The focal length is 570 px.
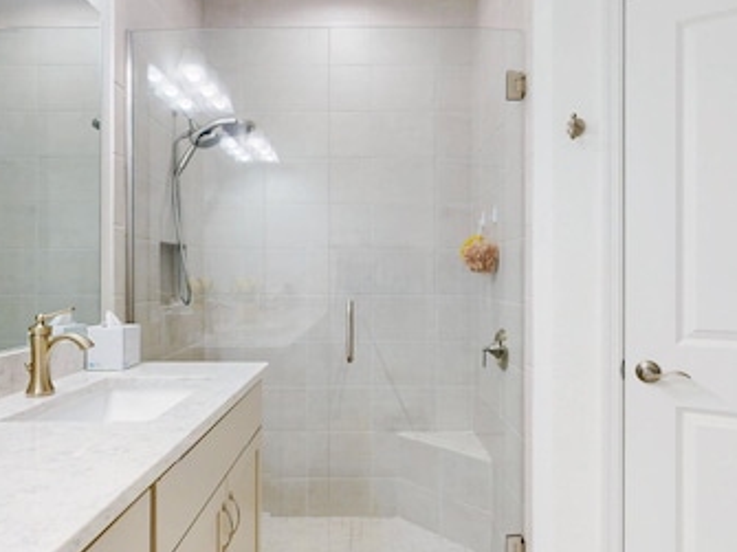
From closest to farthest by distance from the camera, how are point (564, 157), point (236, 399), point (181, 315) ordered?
point (236, 399)
point (564, 157)
point (181, 315)

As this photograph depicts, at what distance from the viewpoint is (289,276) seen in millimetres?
2396

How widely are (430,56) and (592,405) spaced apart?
1.57 metres

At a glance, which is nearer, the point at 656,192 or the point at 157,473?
the point at 157,473

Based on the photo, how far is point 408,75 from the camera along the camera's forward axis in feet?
8.02

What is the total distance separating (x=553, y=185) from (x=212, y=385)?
45.1 inches

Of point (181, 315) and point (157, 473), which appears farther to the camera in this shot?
point (181, 315)

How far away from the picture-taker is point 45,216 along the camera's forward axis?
1541mm

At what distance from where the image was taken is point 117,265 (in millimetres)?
1910

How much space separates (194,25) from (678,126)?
2.24m

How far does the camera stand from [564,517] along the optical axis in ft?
5.65

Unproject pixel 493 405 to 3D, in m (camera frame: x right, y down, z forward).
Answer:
(0.48, 0.51, 2.28)

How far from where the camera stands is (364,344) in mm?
2403

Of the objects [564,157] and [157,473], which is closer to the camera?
[157,473]

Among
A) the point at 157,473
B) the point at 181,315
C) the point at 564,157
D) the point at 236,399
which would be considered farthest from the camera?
the point at 181,315

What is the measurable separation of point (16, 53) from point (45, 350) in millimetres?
750

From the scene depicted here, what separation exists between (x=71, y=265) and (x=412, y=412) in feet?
4.81

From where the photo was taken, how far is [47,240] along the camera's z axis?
155cm

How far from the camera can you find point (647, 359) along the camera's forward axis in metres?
1.61

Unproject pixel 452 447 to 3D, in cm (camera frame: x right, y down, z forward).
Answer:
(34, 71, 241)

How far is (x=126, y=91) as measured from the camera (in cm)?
197

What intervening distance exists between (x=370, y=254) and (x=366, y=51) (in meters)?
0.85

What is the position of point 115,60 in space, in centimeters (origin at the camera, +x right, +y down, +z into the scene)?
(-85, -72, 186)
